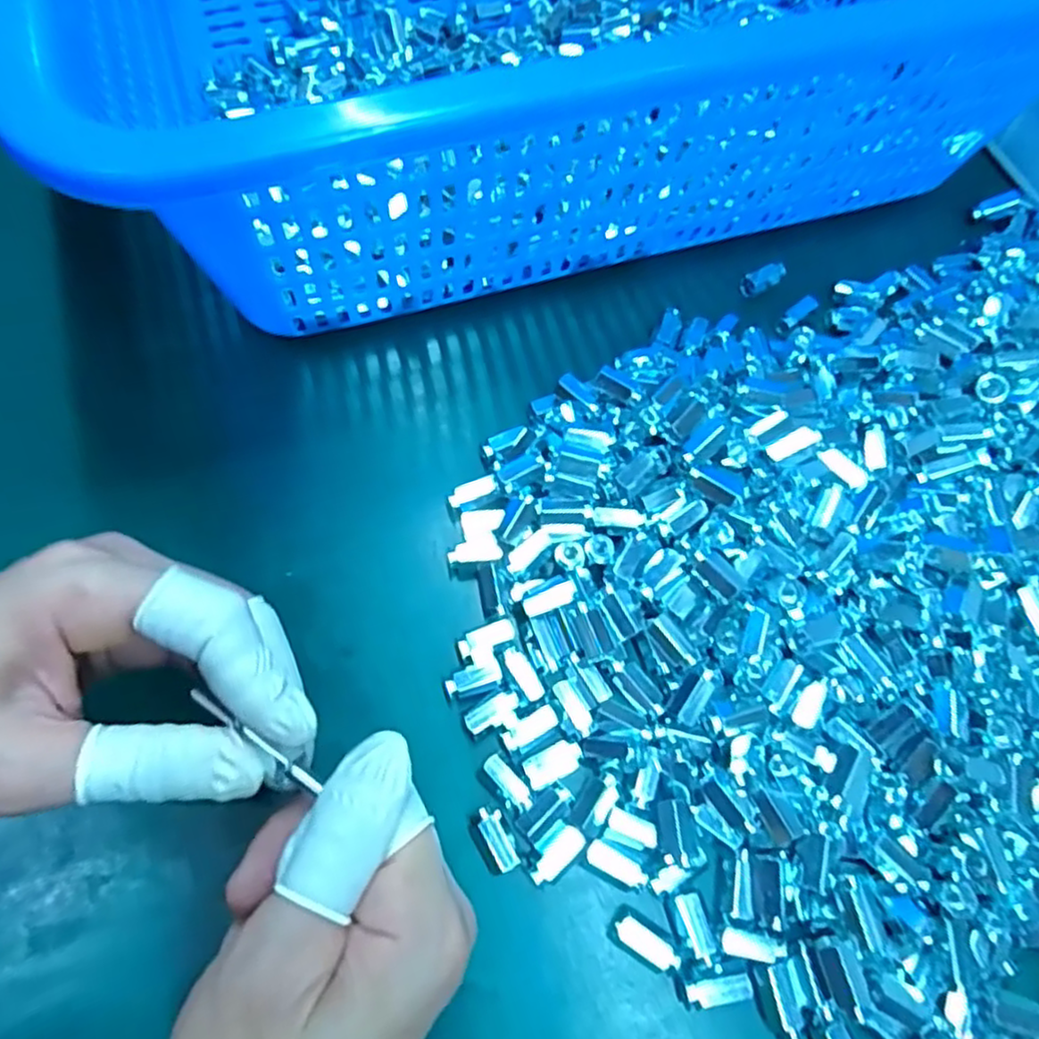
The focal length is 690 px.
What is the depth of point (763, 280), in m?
0.344
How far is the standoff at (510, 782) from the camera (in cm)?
24.6
